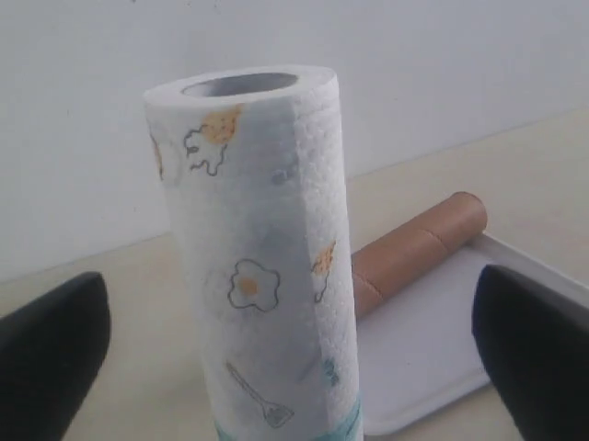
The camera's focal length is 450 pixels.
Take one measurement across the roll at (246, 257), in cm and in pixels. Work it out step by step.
Real size ≈ 7.3 cm
Edges: (183, 262), (349, 250)
Size in pixels = sqrt((349 - 183)^2 + (262 - 250)^2) = 166 px
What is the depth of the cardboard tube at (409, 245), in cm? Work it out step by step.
Real size ≈ 4.9 cm
Edges: (398, 229), (427, 271)
Size in pixels = sqrt((427 - 398)^2 + (271 - 229)^2) = 51 px
Distance from the camera = focal length * real size / size in pixels = 450 * 4.9 / 51 = 43.2 cm
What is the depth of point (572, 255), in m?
0.460
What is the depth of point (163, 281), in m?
0.503
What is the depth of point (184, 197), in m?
0.175
